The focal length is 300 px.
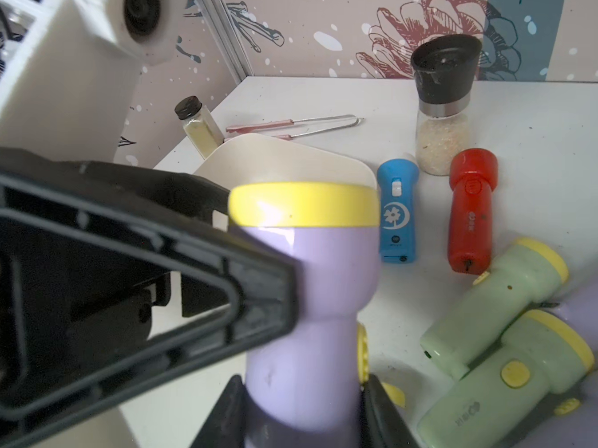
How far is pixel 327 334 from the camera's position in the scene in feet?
0.250

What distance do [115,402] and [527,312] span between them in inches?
10.31

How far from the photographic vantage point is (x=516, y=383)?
19.2cm

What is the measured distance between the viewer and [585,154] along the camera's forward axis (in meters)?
0.312

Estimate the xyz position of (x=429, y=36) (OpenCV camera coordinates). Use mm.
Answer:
(211, -282, 476)

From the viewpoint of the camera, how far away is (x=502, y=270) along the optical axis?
0.240 m

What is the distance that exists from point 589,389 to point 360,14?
553 mm

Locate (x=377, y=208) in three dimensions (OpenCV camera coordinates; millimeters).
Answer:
(22, -4, 82)

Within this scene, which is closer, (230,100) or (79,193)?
(79,193)

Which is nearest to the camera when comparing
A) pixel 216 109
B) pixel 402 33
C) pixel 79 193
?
pixel 79 193

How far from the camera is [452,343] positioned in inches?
8.76

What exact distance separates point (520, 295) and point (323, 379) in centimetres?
21.7

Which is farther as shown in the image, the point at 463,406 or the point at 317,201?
the point at 463,406

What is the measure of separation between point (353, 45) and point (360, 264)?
23.25 inches

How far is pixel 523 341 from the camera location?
0.670 feet

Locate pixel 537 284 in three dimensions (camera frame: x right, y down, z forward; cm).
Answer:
(17.9, 4.2, 22.2)

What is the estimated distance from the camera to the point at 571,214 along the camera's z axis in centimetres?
28.2

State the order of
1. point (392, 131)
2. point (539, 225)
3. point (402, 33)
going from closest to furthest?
1. point (539, 225)
2. point (392, 131)
3. point (402, 33)

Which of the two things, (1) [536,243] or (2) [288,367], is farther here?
(1) [536,243]

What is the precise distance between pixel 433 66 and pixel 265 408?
31.8cm

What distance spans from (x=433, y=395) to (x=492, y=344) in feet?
0.194

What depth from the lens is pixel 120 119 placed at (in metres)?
0.118

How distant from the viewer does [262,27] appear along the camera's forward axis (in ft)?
2.152
